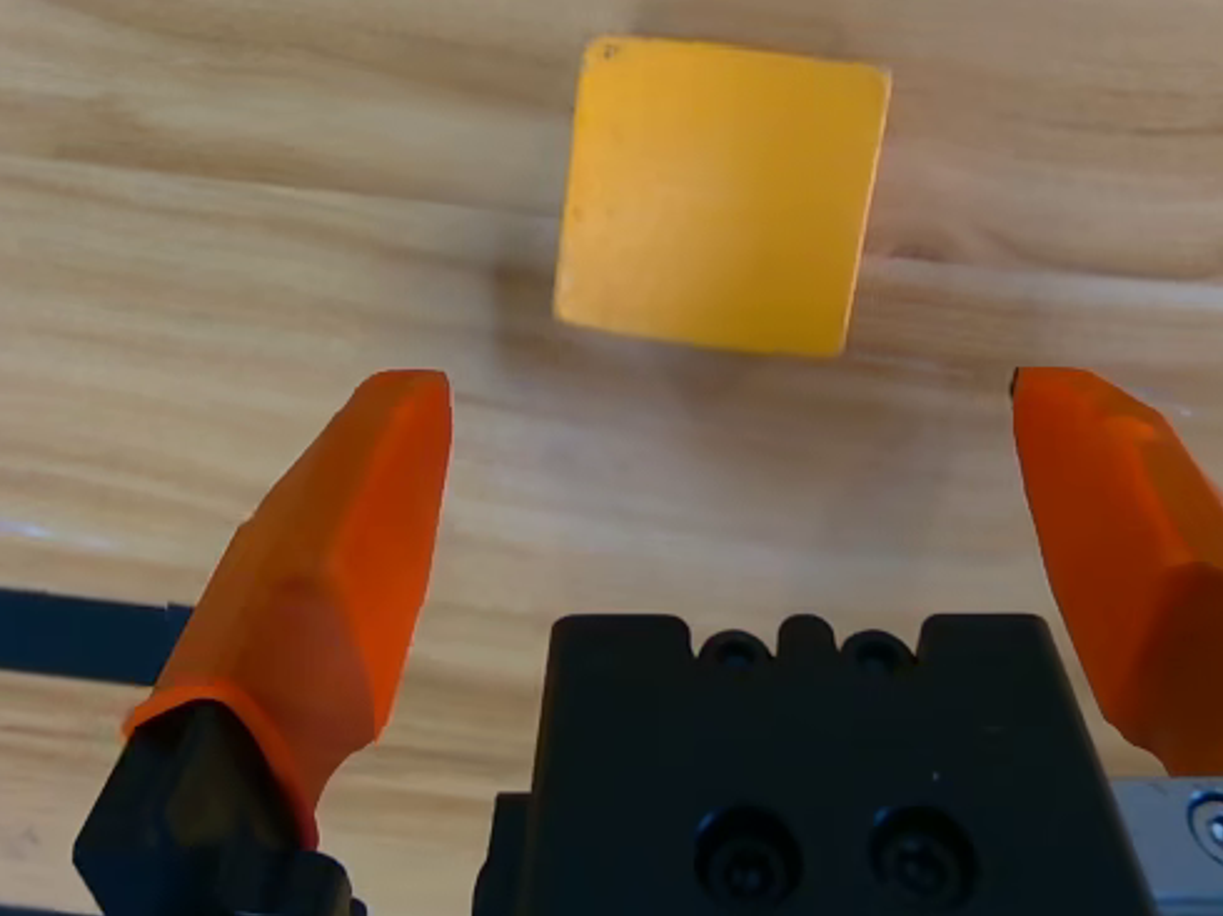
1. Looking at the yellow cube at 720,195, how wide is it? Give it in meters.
Just about 0.039 meters.
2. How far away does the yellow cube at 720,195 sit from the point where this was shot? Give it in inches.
Looks like 4.9 inches.
